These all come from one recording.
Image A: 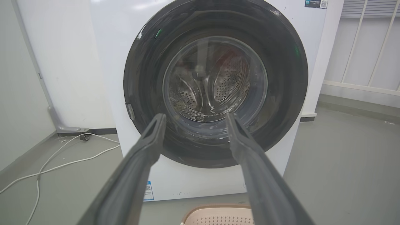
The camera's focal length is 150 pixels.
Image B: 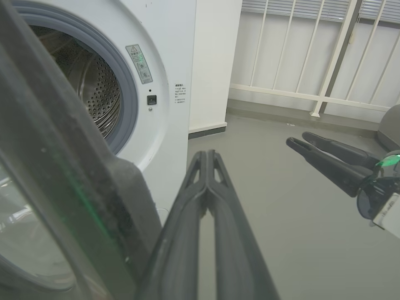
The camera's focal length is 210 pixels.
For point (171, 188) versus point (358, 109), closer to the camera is point (171, 188).
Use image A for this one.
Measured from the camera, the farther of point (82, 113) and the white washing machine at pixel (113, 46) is point (82, 113).
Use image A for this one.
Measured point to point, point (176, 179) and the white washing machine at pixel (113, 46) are 0.489 meters apart.
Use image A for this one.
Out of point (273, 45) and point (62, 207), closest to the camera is point (273, 45).
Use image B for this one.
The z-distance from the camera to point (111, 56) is 0.397 meters.
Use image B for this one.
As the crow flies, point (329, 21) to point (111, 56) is 1.838 meters.
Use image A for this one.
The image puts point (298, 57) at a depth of 0.379 meters.
